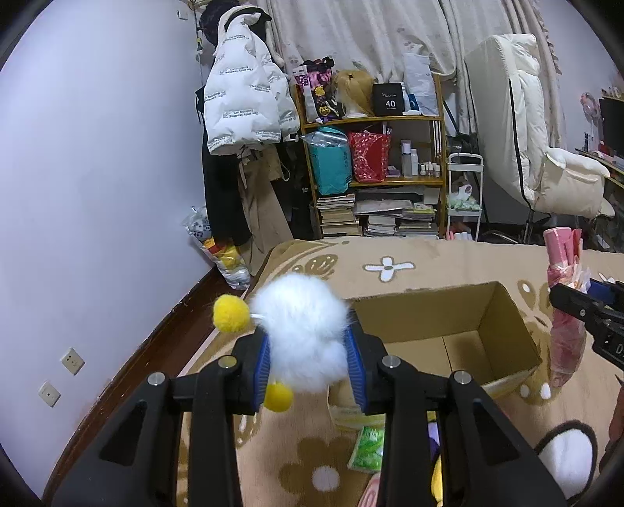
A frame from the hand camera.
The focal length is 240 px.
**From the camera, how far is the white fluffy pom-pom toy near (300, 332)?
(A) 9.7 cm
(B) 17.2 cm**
A

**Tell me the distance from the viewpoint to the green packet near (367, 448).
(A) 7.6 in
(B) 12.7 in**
A

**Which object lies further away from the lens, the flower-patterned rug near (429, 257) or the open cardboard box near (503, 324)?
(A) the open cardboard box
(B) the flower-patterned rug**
B

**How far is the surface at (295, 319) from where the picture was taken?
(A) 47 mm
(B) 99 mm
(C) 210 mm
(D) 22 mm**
B

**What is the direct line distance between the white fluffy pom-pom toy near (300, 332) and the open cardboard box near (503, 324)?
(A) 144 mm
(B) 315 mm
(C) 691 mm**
B

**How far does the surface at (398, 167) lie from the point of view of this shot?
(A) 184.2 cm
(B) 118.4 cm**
B

